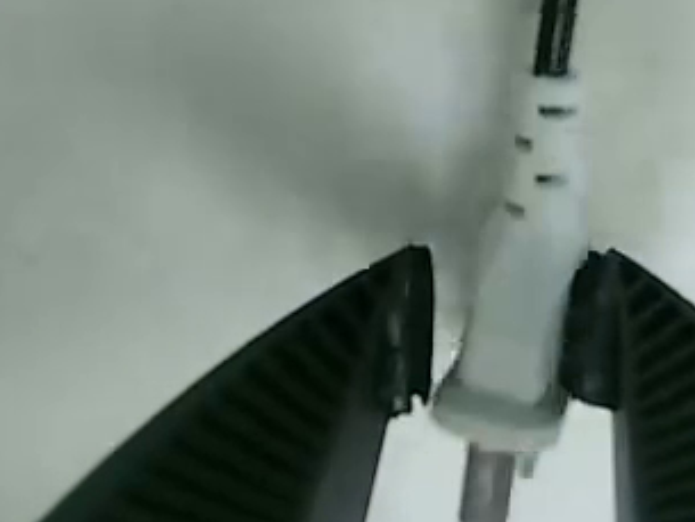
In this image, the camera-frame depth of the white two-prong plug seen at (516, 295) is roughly 11.6 centimeters.
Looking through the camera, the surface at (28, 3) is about 11.4 centimeters away.
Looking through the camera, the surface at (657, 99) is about 11.0 centimeters away.
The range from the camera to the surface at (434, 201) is 11.9 centimeters.
